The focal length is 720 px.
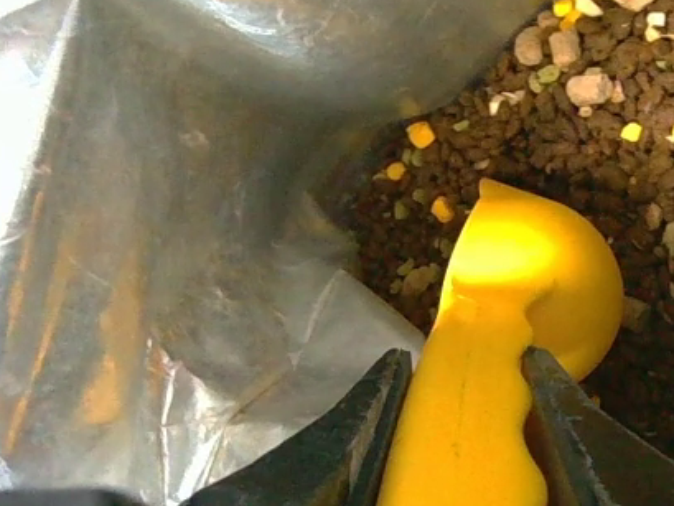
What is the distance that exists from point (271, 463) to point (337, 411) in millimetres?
20

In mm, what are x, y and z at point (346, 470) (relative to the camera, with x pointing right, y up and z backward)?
(1, -26, -85)

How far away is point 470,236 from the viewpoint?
0.594ft

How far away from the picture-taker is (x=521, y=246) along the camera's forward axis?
176 mm

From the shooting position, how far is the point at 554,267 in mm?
174

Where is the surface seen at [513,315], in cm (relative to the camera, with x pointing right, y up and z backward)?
(3.8, -1.4, -15.0)

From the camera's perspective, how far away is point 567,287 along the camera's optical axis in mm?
174

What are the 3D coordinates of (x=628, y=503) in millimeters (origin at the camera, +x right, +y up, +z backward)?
(28, -25, -65)

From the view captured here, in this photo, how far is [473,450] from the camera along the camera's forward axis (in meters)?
0.096

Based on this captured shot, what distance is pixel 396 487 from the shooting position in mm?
89

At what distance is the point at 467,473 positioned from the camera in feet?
0.297

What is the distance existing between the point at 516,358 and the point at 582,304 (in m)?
0.059

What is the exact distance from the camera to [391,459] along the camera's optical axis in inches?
3.86

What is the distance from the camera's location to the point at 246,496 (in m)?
0.075
